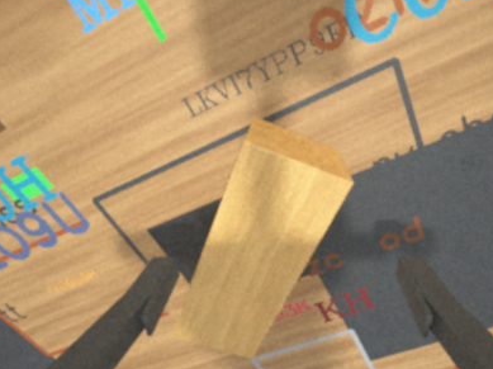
* **side shift to align with the block at (261, 237) (m; use signs: + is right):** -0.010
